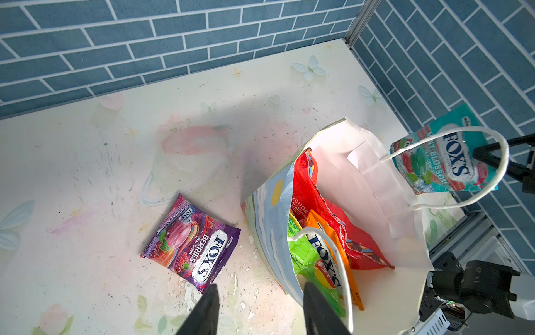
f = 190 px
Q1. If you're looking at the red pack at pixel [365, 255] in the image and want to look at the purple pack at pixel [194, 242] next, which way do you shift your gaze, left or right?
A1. left

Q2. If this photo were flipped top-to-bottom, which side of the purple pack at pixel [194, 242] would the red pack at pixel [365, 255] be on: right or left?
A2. right

